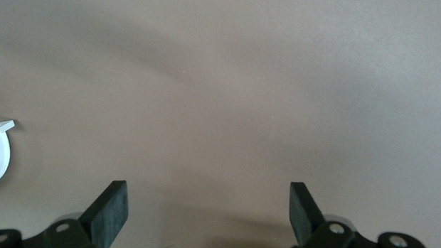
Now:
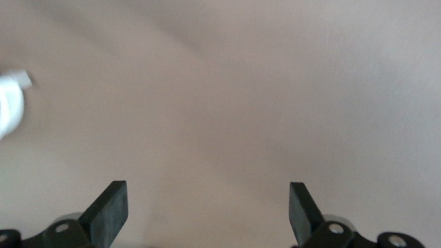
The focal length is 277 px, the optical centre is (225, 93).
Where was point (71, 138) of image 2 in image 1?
[63, 176]
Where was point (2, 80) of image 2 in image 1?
out of view
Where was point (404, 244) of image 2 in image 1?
on the gripper
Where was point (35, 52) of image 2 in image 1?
[18, 94]
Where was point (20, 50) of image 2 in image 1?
[2, 93]
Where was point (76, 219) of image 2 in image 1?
on the gripper
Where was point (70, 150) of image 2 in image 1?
[63, 189]
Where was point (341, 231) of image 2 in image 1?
on the gripper
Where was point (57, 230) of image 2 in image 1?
on the gripper
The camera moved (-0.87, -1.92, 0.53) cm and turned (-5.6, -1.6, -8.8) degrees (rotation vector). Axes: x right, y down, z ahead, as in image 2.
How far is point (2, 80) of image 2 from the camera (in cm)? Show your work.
In image 1: out of view, so can't triangulate
Estimated depth ≈ 31.9 cm
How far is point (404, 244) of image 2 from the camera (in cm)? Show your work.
In image 1: it moves with the camera, so can't triangulate
Estimated depth ≈ 9.3 cm
